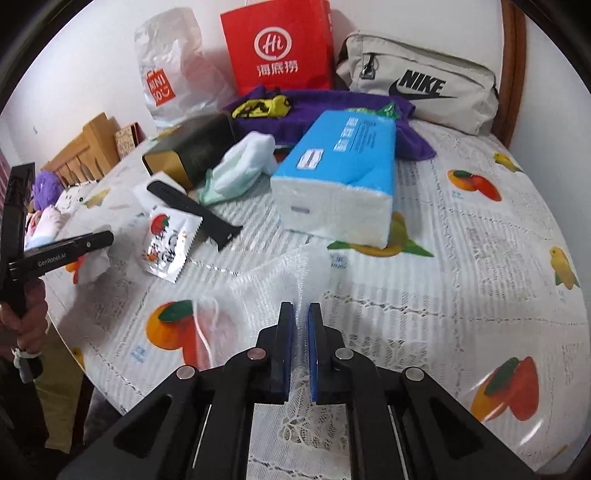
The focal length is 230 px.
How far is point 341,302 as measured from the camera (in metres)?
0.15

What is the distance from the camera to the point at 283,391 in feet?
0.20

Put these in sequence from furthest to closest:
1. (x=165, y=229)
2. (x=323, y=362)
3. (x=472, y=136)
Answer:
(x=472, y=136) → (x=165, y=229) → (x=323, y=362)

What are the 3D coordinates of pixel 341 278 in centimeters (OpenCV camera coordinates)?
(3.0, 1.9, 16.1)

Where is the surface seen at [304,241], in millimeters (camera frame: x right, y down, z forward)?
(4, -8, 186)

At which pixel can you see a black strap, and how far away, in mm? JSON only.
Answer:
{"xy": [192, 210], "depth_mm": 198}

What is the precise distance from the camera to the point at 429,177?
0.748 ft

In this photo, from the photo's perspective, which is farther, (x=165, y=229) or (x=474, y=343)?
(x=165, y=229)

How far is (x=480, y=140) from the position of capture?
1.014 ft

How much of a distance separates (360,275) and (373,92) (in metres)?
0.41

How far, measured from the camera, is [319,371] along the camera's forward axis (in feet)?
0.22

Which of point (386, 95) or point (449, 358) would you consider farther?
point (386, 95)

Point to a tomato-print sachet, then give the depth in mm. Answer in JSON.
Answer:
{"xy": [166, 243], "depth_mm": 183}

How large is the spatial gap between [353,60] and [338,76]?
0.07m

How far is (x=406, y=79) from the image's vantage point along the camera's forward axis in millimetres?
308

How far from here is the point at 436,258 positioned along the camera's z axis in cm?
16.2

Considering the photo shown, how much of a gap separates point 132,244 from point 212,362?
0.584 feet

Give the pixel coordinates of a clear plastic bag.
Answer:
(280,273)

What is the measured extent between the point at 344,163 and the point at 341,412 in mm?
162

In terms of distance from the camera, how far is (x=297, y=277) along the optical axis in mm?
142

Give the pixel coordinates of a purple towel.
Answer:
(332, 107)
